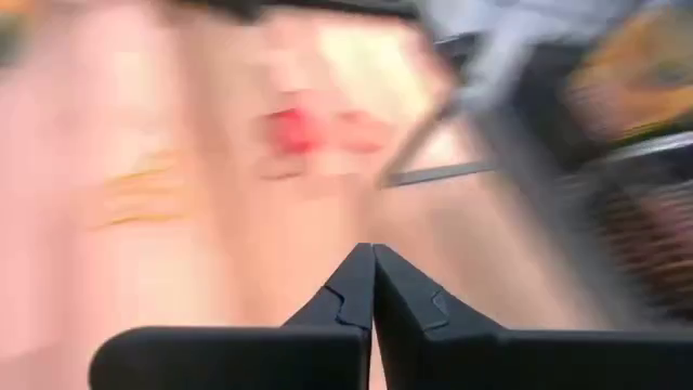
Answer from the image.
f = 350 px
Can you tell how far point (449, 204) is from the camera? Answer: Around 41.6cm.
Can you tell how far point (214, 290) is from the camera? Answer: Around 27.6cm.
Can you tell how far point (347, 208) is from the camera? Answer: Around 36.1cm.
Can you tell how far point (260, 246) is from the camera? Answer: Around 30.8cm.
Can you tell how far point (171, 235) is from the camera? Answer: Around 28.8cm.
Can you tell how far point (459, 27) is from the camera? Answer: Around 60.9cm.
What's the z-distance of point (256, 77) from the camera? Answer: Around 42.1cm.
